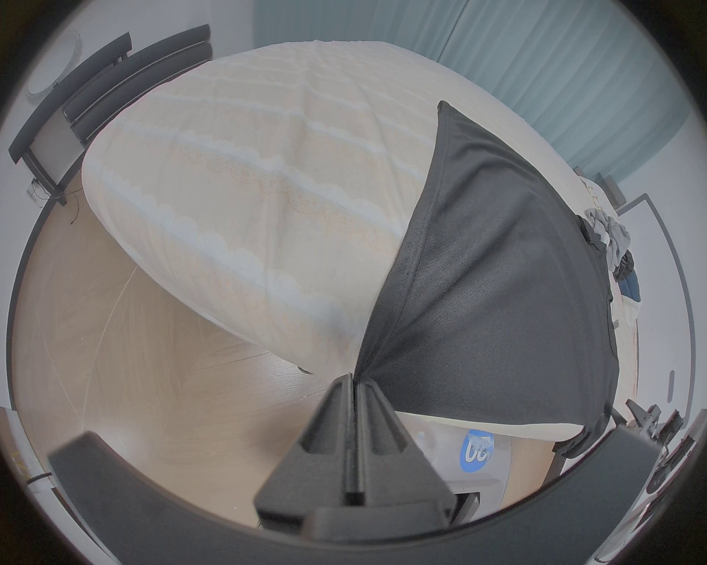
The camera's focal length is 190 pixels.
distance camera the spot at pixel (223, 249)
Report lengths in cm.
10.6 centimeters
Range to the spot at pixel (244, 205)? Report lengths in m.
0.113 meters
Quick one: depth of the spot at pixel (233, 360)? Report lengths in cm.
44.1 centimeters
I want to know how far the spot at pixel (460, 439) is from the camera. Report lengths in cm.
23.7 centimeters
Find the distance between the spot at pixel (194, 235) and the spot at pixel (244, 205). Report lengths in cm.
4.0 centimeters
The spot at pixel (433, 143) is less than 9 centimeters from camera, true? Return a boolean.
false
